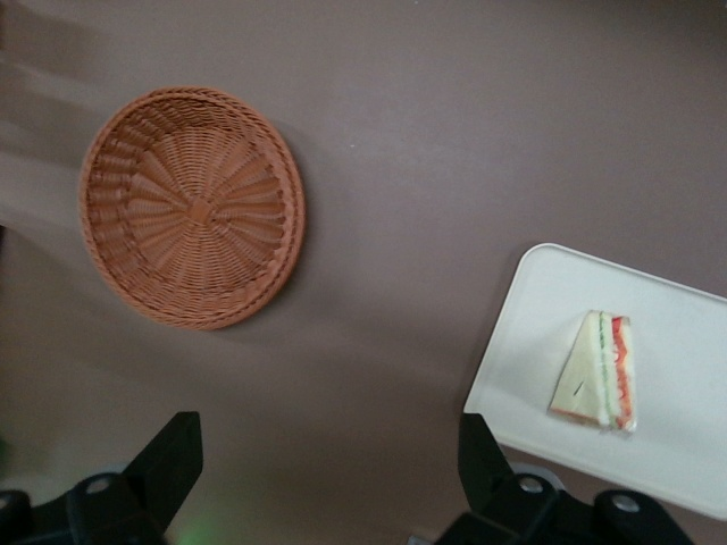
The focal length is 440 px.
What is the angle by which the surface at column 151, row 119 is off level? ~57 deg
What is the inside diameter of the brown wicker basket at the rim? ~27 cm
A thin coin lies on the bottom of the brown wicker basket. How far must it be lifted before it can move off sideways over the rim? ~4 cm
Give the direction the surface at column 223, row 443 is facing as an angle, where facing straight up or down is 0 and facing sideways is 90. ~0 deg
